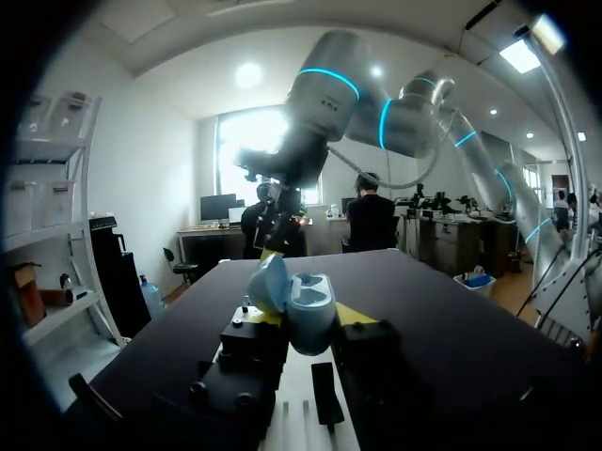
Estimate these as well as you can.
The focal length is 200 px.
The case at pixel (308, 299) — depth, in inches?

3.9 inches

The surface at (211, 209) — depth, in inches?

95.1 inches

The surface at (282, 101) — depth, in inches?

96.3 inches

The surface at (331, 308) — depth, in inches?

3.8 inches

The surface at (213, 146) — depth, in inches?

102.0 inches

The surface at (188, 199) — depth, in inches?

94.2 inches

